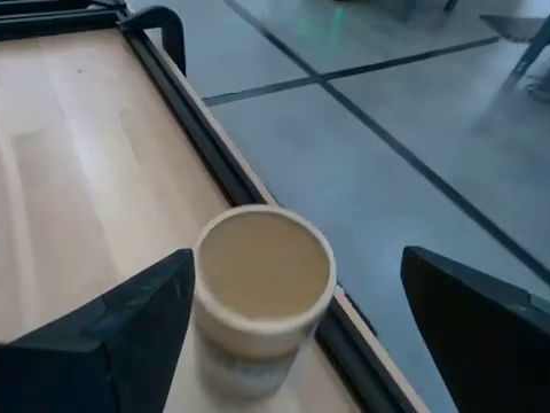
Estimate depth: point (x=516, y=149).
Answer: 76.0in
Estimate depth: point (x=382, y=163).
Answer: 67.1in
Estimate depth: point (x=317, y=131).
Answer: 71.2in
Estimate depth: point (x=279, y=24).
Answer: 103.0in
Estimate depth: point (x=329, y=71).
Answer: 88.2in
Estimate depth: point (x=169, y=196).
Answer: 12.2in
